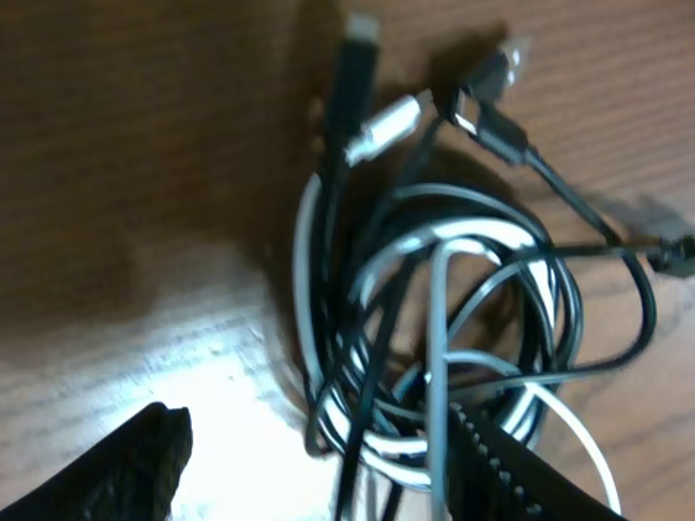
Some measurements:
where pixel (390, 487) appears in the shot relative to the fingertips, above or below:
below
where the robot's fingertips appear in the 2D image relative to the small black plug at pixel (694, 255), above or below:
below
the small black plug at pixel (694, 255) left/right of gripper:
right
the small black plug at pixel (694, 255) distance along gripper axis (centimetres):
7.5
